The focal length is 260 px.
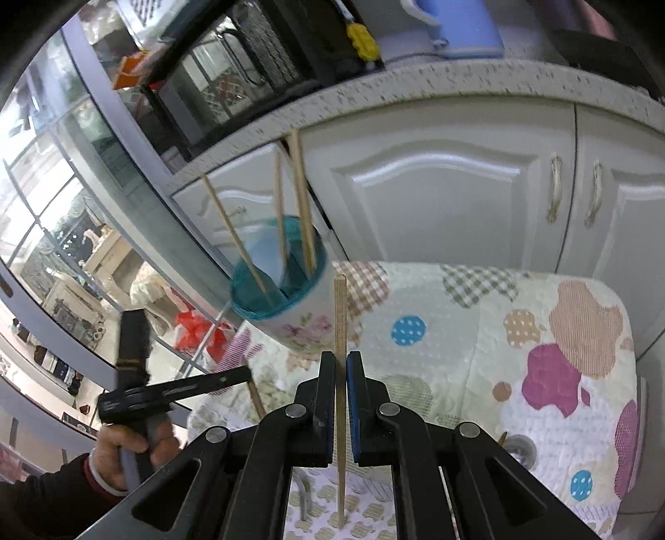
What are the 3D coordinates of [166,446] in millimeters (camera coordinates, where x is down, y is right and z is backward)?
(150, -166, -179)

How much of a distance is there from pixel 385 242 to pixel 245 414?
38.2 cm

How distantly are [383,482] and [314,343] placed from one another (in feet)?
0.551

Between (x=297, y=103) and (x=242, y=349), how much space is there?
0.379 metres

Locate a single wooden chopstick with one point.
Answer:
(340, 315)

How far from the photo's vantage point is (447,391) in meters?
0.230

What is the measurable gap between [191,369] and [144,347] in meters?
0.669

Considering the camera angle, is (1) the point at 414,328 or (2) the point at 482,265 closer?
(1) the point at 414,328

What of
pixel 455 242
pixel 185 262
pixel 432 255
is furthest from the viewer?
pixel 185 262

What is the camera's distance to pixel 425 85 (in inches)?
8.00

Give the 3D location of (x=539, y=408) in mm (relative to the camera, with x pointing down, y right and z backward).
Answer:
(111, 199, -172)

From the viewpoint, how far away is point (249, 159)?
39.7 cm

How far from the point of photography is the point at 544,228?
0.288 m

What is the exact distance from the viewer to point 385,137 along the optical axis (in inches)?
11.91

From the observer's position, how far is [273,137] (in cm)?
34.4

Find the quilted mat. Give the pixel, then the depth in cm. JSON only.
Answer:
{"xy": [478, 332], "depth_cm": 25.5}

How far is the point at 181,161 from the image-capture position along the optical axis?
626 mm

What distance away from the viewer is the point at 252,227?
1.891 feet

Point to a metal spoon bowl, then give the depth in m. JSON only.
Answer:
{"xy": [519, 446], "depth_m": 0.160}

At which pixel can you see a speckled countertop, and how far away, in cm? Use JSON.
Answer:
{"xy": [415, 92], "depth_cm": 21.5}

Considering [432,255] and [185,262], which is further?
[185,262]
